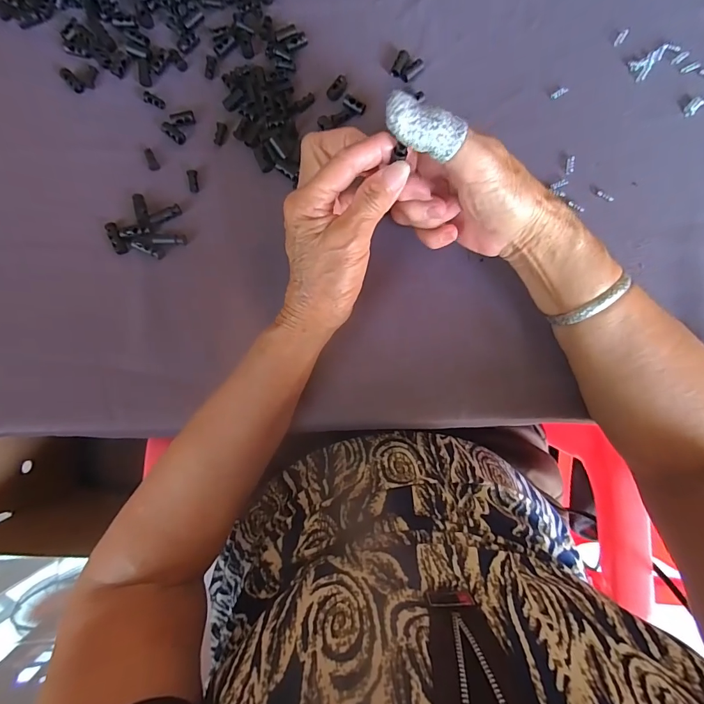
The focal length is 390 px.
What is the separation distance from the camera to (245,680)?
0.189 m

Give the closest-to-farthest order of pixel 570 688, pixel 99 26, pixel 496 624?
1. pixel 570 688
2. pixel 496 624
3. pixel 99 26

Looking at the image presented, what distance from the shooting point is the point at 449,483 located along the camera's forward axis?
0.305 metres

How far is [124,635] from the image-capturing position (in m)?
0.216

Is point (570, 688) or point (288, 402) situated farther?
point (288, 402)

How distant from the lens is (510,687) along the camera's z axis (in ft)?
0.569

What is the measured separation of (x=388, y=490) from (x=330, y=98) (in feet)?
1.044

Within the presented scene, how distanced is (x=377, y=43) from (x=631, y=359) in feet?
1.029

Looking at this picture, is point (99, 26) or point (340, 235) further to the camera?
point (99, 26)

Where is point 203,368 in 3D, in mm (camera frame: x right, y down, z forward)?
(-124, 14, 323)

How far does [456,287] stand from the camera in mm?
312

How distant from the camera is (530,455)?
1.288 feet

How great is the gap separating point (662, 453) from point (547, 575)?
12.0 cm

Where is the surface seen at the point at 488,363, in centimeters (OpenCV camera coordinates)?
(11.2, 0.9, 31.8)

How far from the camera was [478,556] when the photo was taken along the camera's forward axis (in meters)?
0.249

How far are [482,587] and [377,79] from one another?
0.379 metres

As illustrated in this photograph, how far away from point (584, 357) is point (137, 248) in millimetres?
350

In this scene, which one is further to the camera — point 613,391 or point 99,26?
point 99,26

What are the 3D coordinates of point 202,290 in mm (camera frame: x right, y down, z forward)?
(-123, -51, 319)

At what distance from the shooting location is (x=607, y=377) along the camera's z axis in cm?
26.9

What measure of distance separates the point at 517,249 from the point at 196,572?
31.8cm

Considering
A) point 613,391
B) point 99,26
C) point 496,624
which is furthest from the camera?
point 99,26

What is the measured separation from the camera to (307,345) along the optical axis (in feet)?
0.863
